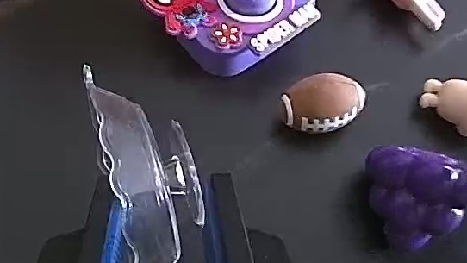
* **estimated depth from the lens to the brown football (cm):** 17
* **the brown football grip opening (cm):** 2
